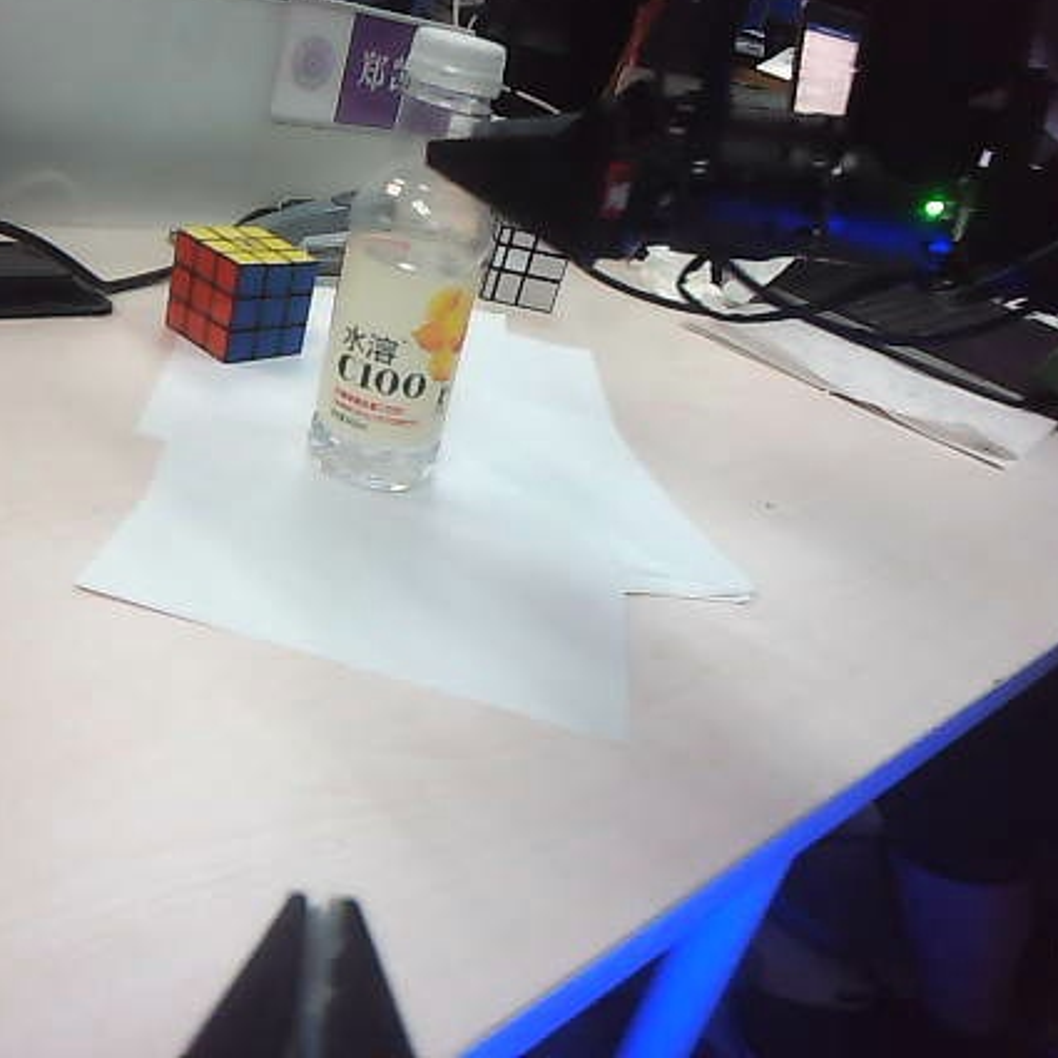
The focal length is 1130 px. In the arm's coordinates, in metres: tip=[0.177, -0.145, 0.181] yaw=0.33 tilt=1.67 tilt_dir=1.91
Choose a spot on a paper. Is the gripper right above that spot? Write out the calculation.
Paper: pixel (479, 586)
Going straight down, the gripper lands: below the image
Gap right in the image ≈ 0.057 m
Gap up in the image ≈ 0.345 m
Image right, in the arm's axes = (cos(yaw), sin(yaw)) = (cos(0.33), sin(0.33)) = (0.946, 0.324)
Image up, in the arm's axes = (-sin(yaw), cos(yaw)) = (-0.324, 0.946)
Move = gap right × image right + gap up × image up = 0.057 × (0.946, 0.324) + 0.345 × (-0.324, 0.946) = (-0.058, 0.345) m
Goal = tip + move = (0.177, -0.145) + (-0.058, 0.345) = (0.119, 0.200) m
Distance to move = √((-0.058)² + 0.345²) = 0.350 m
Lined up (within 0.02 m)? 0.350 ≥ 0.02, so no
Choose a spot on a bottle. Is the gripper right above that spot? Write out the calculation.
Bottle: pixel (419, 242)
Going straight down, the gripper lands: below the image
Gap right in the image ≈ 0.007 m
Gap up in the image ≈ 0.403 m
Image right, in the arm's axes = (cos(yaw), sin(yaw)) = (cos(0.33), sin(0.33)) = (0.946, 0.324)
Image up, in the arm's axes = (-sin(yaw), cos(yaw)) = (-0.324, 0.946)
Move = gap right × image right + gap up × image up = 0.007 × (0.946, 0.324) + 0.403 × (-0.324, 0.946) = (-0.124, 0.384) m
Goal = tip + move = (0.177, -0.145) + (-0.124, 0.384) = (0.053, 0.239) m
Distance to move = √((-0.124)² + 0.384²) = 0.404 m
Lined up (within 0.02 m)? 0.404 ≥ 0.02, so no
